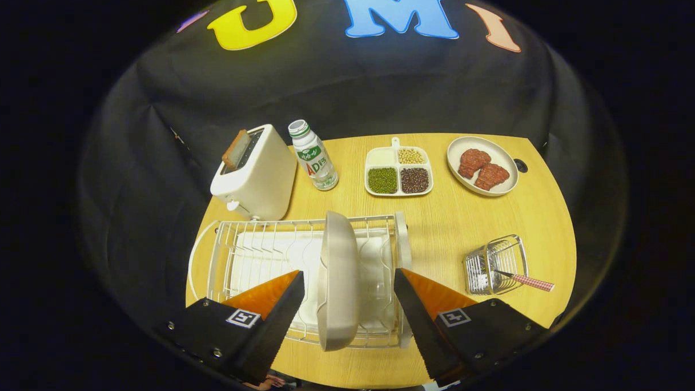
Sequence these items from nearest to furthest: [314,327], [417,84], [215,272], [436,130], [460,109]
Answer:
[314,327]
[215,272]
[417,84]
[460,109]
[436,130]

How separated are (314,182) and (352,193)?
8.9 centimetres

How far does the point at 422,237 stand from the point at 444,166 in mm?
219

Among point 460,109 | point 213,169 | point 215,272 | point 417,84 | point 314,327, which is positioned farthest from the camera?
point 213,169

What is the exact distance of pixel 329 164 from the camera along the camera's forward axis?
383mm

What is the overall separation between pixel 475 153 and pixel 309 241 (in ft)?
1.54

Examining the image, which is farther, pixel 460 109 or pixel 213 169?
pixel 213 169

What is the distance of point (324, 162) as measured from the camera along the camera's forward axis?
0.37 metres

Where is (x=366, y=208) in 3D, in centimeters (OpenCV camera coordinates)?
(4.0, 3.0, 38.8)

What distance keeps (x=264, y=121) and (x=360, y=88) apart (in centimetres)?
34.5

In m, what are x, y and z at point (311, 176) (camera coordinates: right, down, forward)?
(-0.076, -0.046, 0.390)

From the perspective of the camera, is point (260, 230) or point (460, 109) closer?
point (260, 230)

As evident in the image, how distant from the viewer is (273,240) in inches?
14.74

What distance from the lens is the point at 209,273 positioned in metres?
0.28

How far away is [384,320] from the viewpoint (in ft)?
0.76

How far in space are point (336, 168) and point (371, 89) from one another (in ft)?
0.99

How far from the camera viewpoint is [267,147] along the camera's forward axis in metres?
0.36

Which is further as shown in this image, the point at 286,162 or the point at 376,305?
the point at 286,162

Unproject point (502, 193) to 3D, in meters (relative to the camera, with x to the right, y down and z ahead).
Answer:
(0.337, -0.009, 0.306)

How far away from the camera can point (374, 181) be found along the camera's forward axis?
0.41 m

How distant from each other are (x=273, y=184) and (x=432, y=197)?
33.5cm

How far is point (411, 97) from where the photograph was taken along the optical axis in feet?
1.60

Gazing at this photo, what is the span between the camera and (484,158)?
14.74 inches
